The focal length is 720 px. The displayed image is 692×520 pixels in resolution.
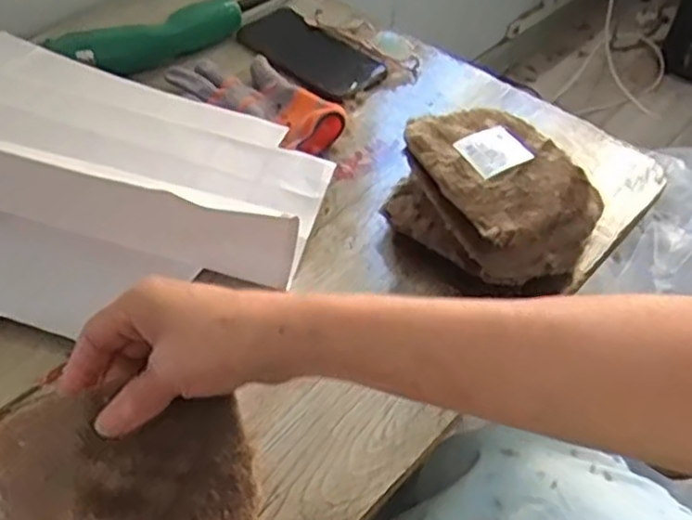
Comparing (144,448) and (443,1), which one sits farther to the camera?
(443,1)

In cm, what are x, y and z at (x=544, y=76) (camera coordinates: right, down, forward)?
(47.4, -43.8, 171.4)

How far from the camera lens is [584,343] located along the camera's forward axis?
0.307 m

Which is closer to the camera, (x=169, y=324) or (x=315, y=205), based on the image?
(x=169, y=324)

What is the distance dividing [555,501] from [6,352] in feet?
1.284

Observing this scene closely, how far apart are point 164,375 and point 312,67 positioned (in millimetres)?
476

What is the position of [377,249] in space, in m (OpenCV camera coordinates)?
(0.025, -0.009, 0.576)

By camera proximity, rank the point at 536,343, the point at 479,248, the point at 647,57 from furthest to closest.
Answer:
the point at 647,57 > the point at 479,248 > the point at 536,343

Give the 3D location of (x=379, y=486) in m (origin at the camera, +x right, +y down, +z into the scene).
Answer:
(0.021, 0.139, 0.440)

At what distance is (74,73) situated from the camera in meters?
0.668

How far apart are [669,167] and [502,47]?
693 mm

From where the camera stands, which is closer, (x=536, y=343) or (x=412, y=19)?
(x=536, y=343)

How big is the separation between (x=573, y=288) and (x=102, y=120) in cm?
41.5

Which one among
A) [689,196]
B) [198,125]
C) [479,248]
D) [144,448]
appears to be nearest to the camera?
[144,448]

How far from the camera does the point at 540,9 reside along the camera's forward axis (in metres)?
1.746

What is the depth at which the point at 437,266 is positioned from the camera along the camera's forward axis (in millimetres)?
540

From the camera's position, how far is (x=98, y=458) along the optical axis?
1.167ft

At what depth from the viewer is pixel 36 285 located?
51.1cm

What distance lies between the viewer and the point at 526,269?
0.487m

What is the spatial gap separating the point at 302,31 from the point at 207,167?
265 mm

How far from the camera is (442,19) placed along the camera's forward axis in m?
1.533

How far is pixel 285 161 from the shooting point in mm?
609

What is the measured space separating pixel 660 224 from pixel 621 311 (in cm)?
81.1
